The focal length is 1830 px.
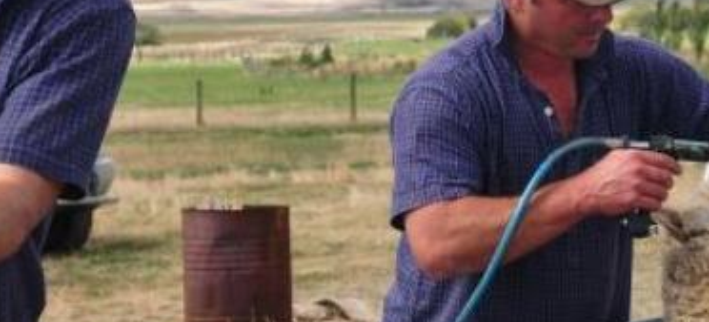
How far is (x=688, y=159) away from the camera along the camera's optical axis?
4164mm

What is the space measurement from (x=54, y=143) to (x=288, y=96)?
5639cm

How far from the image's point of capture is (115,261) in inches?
638

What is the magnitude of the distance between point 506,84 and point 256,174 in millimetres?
21676

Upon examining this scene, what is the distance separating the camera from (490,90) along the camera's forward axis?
4.09 metres

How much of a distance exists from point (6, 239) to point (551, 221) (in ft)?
4.47

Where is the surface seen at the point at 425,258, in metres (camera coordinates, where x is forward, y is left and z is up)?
(3.92, -0.15, -0.21)

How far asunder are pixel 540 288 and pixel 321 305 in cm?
701

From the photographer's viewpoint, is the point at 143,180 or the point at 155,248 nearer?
the point at 155,248

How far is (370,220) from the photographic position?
19.3 meters

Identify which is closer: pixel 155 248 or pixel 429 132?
pixel 429 132

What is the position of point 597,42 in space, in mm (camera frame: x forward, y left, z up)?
(4235, -562, 273)

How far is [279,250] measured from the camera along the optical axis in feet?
32.1

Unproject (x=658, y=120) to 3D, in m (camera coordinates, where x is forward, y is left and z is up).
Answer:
(4.54, -0.76, 0.10)

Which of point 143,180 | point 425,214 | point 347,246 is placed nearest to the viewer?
point 425,214

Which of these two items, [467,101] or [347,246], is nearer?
[467,101]

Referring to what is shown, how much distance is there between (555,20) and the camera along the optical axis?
4.11m

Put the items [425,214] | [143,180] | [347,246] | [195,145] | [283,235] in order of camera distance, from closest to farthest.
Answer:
[425,214], [283,235], [347,246], [143,180], [195,145]

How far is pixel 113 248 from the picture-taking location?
1716cm

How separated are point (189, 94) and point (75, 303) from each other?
170 feet

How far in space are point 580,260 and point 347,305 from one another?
23.0ft

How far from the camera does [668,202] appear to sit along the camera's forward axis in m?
4.04

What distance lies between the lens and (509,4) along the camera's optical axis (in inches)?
164
